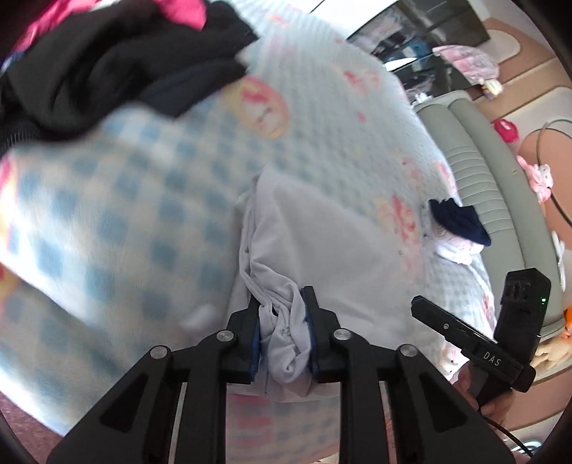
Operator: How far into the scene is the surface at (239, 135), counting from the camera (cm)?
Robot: 20 centimetres
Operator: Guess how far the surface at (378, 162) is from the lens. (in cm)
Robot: 41 centimetres
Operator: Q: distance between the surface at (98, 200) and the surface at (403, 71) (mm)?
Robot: 2357 millimetres
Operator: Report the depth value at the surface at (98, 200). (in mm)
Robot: 83 millimetres
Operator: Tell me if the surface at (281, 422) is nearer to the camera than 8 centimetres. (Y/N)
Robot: N
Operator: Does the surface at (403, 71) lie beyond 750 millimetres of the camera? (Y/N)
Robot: Y
